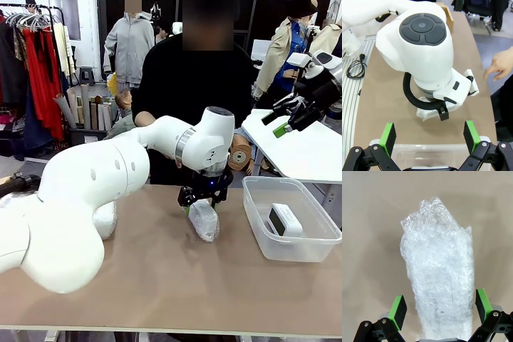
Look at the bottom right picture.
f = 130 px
[request] Work out whether the wrapped clock located at column 439, row 278 or the spot at column 491, row 206 is the more distant one.
[reply] the spot at column 491, row 206
[request] What's the as-the-crow-flies distance from the table located at column 359, row 242 to the wrapped clock located at column 439, row 278?
[reply] 149 mm
[request] Estimate the camera's range to the table located at column 359, row 242.
[reply] 187 mm
[request] Quick one: depth of the spot at column 488, row 272?
[reply] 179 mm
